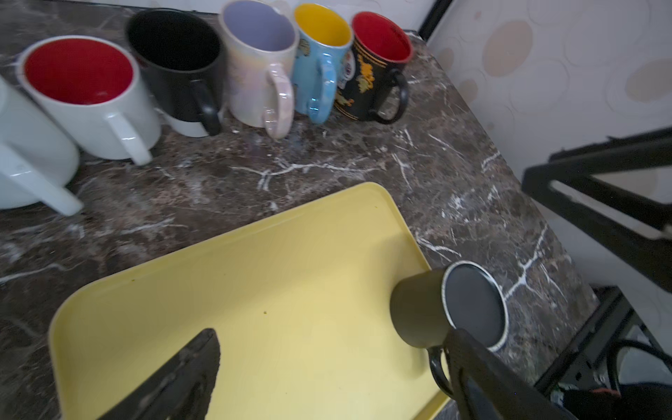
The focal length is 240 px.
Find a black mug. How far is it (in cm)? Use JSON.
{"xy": [442, 301], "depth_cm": 22.4}
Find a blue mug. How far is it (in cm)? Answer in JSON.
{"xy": [325, 32], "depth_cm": 34.6}
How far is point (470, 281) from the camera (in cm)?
24.0
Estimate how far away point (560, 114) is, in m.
0.491
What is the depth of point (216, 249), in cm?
26.5
